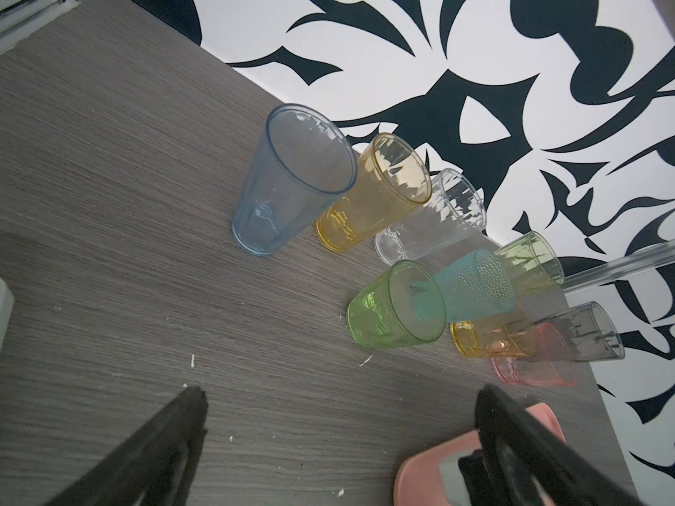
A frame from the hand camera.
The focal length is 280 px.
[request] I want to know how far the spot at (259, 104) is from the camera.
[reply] 0.414 meters
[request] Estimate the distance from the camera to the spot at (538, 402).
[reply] 0.512 meters
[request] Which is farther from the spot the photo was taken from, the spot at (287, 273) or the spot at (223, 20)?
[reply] the spot at (223, 20)
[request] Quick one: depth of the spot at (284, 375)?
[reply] 0.284 meters
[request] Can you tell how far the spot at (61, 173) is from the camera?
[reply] 0.245 meters
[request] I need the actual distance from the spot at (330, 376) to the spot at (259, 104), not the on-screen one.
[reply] 0.363 meters
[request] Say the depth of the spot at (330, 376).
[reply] 0.310 meters
